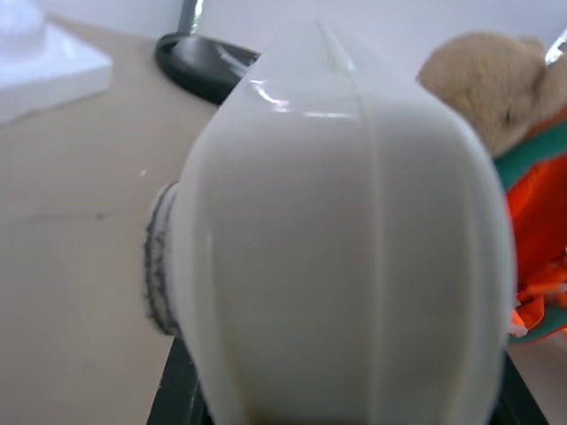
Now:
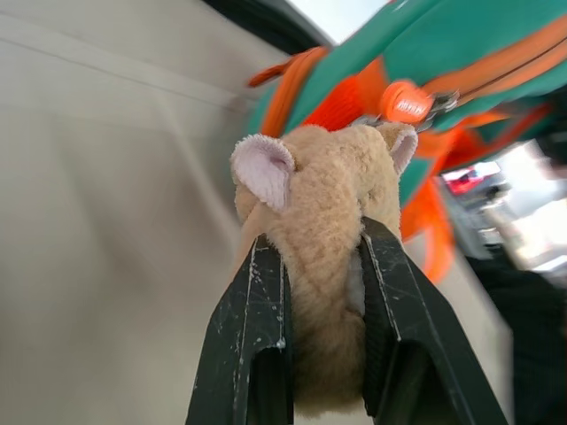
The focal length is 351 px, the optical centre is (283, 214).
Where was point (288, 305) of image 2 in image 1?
on the gripper
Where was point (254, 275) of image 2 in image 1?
on the gripper
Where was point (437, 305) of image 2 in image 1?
on the gripper
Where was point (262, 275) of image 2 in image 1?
on the gripper
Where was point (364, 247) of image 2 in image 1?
on the gripper
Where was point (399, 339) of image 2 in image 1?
on the gripper
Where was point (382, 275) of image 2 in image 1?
on the gripper
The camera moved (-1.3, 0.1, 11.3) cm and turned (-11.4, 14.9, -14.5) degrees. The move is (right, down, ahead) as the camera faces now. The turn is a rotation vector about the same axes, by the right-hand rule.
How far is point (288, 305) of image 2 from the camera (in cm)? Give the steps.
Match in image 1: it moves with the camera, so can't triangulate
Depth ≈ 6.3 cm
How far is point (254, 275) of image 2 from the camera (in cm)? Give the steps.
Match in image 1: it moves with the camera, so can't triangulate
Depth ≈ 6.8 cm
